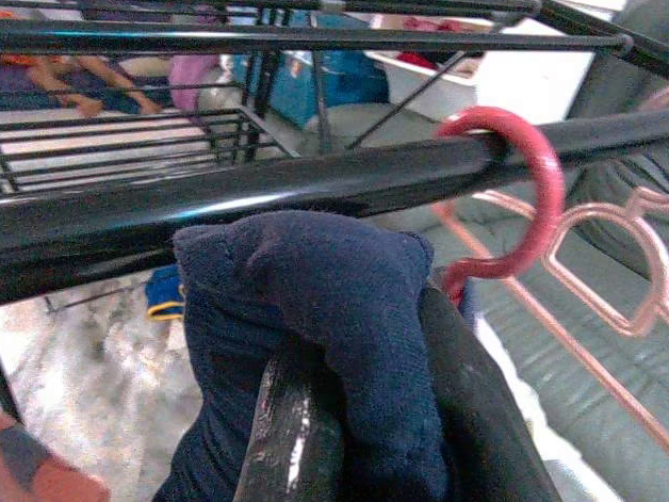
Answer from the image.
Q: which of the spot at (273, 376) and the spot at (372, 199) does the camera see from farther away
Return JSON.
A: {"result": "spot at (372, 199)"}
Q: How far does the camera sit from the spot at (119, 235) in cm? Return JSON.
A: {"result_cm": 9.8}
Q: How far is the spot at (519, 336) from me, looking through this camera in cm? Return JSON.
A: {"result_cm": 57.9}
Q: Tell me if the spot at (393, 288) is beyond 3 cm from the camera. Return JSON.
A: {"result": true}
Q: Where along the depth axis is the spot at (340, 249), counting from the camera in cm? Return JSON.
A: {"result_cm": 6.1}
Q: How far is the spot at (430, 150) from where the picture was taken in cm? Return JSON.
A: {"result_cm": 11.9}
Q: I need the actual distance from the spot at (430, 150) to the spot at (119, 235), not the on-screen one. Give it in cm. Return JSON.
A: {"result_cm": 8.3}
